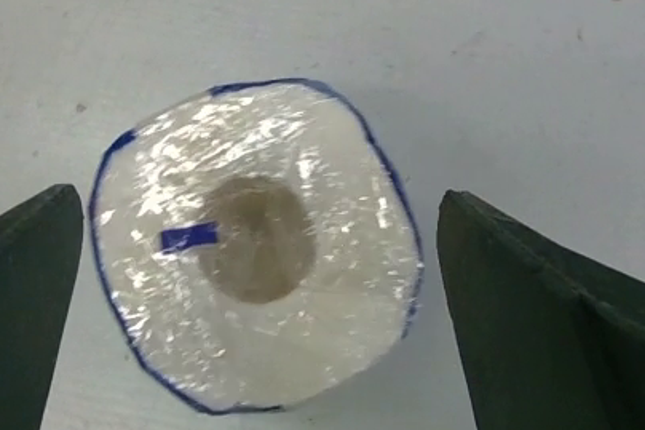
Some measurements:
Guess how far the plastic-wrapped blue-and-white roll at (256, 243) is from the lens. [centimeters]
22.1 centimeters.
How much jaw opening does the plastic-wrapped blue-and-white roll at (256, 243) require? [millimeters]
98 millimeters.
